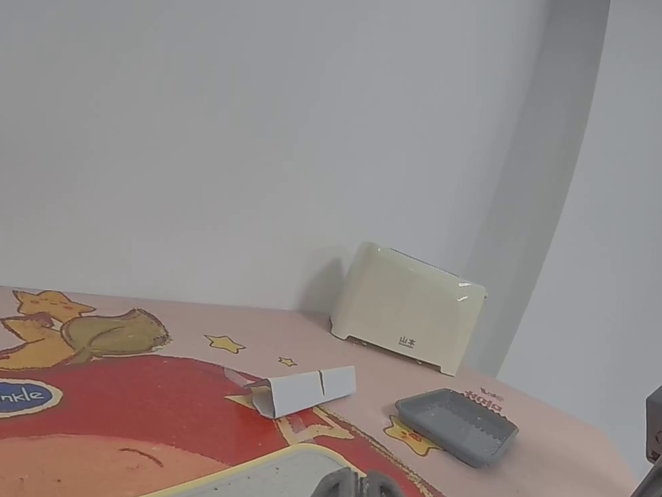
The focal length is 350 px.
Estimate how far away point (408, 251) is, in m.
0.927
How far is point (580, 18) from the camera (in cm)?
121.8
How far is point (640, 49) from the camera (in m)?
1.084
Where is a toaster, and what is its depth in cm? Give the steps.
Location: (398, 302)
Opposite edges: (344, 285), (471, 333)
Size in pixels = √((471 - 344)² + (333 - 285)²) = 136 px
Real size ≈ 23.1 cm
Depth = focal length · real size / size in pixels = 350 · 23.1 / 136 = 59.4 cm
